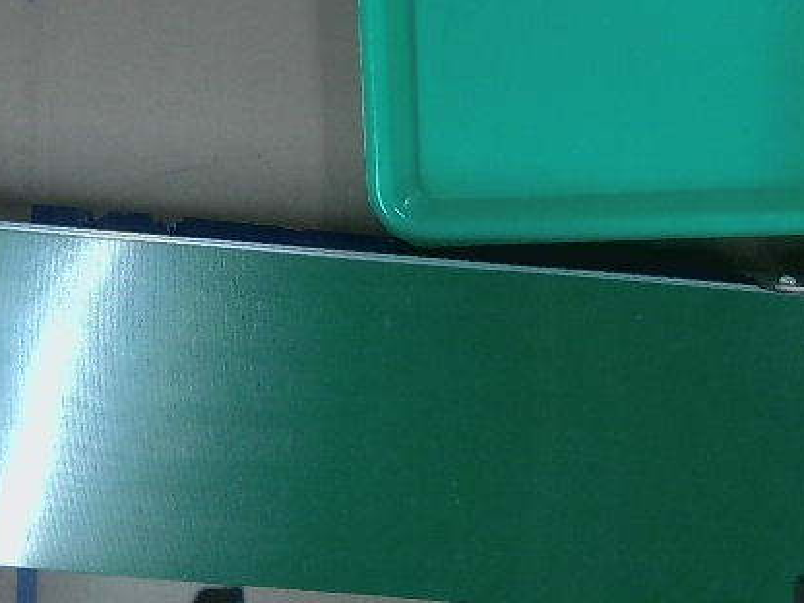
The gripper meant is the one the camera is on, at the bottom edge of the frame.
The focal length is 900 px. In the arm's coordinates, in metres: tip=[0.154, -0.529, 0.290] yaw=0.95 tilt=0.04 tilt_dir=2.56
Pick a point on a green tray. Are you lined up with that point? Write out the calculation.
Green tray: at (640, 20)
Where the gripper would land: (478, 374)
Gap right in the image ~ 0.081 m
Gap up in the image ~ 0.157 m
Image right, in the arm's axes = (cos(yaw), sin(yaw)) = (cos(0.95), sin(0.95)) = (0.582, 0.813)
Image up, in the arm's axes = (-sin(yaw), cos(yaw)) = (-0.813, 0.582)
Move = gap right * image right + gap up * image up = 0.081 * (0.582, 0.813) + 0.157 * (-0.813, 0.582) = (-0.080, 0.157) m
Target = tip + move = (0.154, -0.529) + (-0.080, 0.157) = (0.074, -0.372) m
Distance to move = sqrt((-0.080)**2 + 0.157**2) = 0.176 m
Lined up (within 0.02 m)? 0.176 >= 0.02, so no
